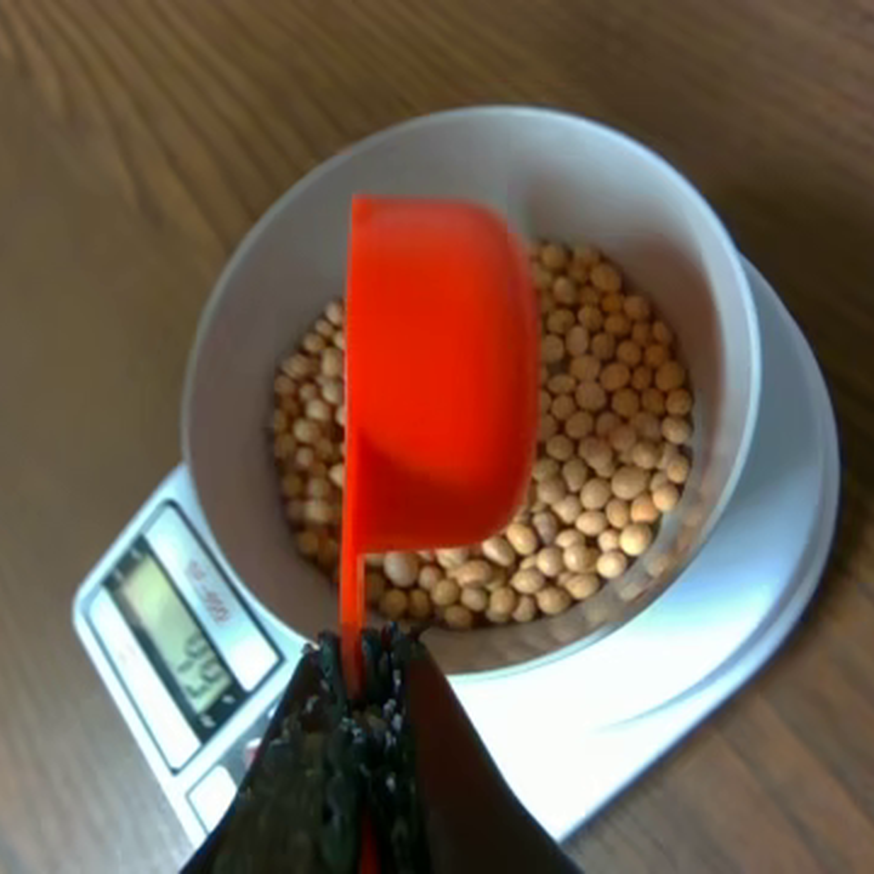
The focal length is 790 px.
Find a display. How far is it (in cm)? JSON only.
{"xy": [161, 615], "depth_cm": 25.2}
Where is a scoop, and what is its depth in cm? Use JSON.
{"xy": [440, 328], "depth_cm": 11.9}
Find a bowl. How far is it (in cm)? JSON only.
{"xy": [542, 166], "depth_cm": 17.2}
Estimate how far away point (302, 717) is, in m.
0.08
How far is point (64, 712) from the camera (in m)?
0.28
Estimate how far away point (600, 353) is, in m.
0.18
